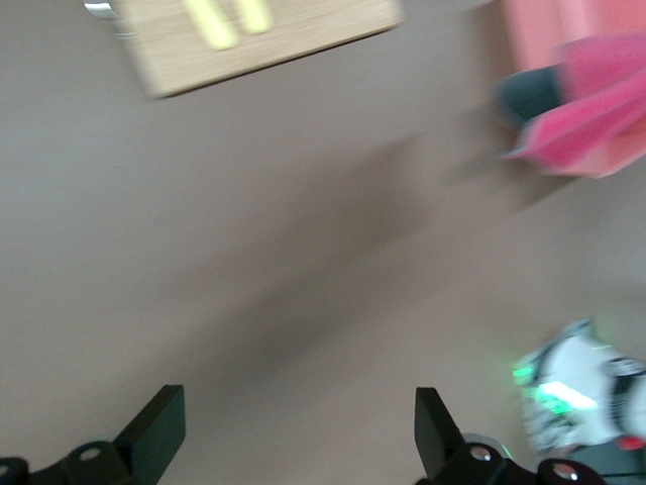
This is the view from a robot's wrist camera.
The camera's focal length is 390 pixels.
You're trying to reach the cloth @ x=596, y=121. Move left or right?
right
What's the forward offset of the cloth @ x=596, y=121 from the fingertips along the tool axis?
19.8 centimeters
I'm the arm. In my wrist camera, how far is the cloth @ x=596, y=121 above or below where I'm pointing?
up by 15.8 centimeters
